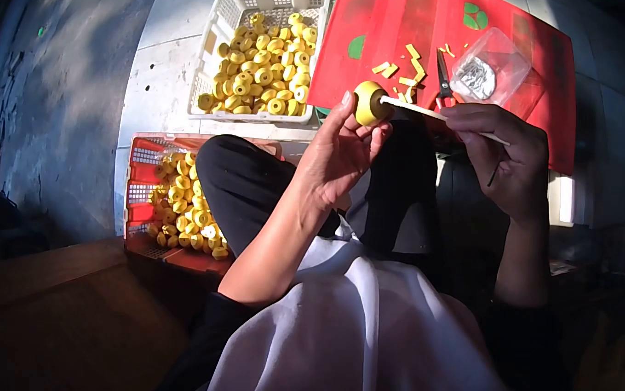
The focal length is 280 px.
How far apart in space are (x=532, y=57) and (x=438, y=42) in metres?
0.246

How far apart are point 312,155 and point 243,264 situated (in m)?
0.166

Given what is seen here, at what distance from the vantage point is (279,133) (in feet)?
2.678

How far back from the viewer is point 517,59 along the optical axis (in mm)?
448

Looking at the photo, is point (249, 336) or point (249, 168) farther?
point (249, 168)

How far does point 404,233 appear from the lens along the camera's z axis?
0.405 m

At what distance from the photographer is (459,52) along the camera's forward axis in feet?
1.522

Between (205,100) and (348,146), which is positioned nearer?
(348,146)

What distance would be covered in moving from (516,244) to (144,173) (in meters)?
0.901

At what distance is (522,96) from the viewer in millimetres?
454

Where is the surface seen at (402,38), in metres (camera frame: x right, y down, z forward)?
(0.164, -0.314, 0.477)

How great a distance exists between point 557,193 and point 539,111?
50.8cm

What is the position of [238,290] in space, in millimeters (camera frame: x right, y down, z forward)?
(-98, 119, 341)

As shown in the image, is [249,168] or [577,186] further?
[577,186]

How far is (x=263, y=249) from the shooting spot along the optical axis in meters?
0.334

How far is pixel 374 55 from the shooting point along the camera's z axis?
1.590ft

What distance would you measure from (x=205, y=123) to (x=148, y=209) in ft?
1.067

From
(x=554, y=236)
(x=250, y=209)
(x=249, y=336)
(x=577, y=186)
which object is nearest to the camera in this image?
(x=249, y=336)

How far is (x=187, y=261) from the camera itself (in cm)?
70.9

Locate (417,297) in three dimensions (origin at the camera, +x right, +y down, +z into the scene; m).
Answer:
(0.113, 0.114, 0.284)

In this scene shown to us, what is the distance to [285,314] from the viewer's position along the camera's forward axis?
0.897ft

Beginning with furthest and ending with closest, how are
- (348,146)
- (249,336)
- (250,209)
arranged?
1. (250,209)
2. (348,146)
3. (249,336)

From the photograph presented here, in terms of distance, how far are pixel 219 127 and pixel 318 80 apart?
18.61 inches
